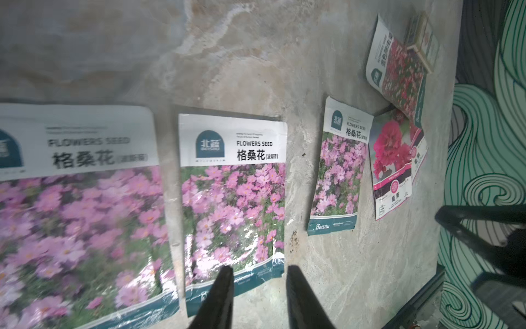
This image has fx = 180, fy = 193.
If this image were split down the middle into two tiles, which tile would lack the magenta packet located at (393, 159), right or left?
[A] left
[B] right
A
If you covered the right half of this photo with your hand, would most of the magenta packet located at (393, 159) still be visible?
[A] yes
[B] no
B
